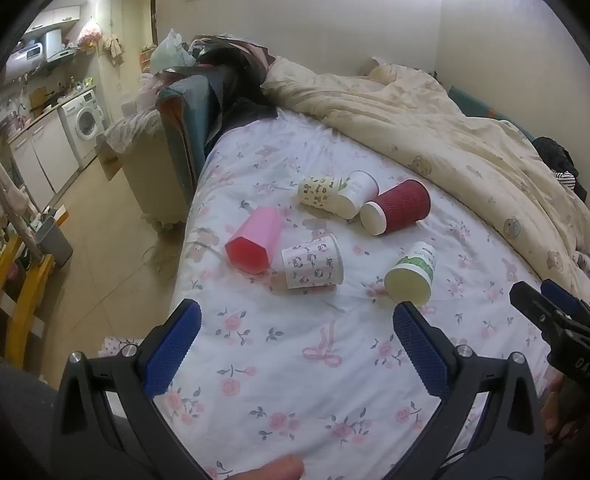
d(the surface at column 245, row 359, the surface at column 280, row 340) (cm): 4.9
the surface at column 180, row 292 ↔ the surface at column 212, row 365 distance (cm): 11.4
camera proximity the surface at column 214, row 63 vs the surface at column 245, row 359: surface at column 245, row 359
measured depth of the surface at column 212, row 365 (cm): 21.3
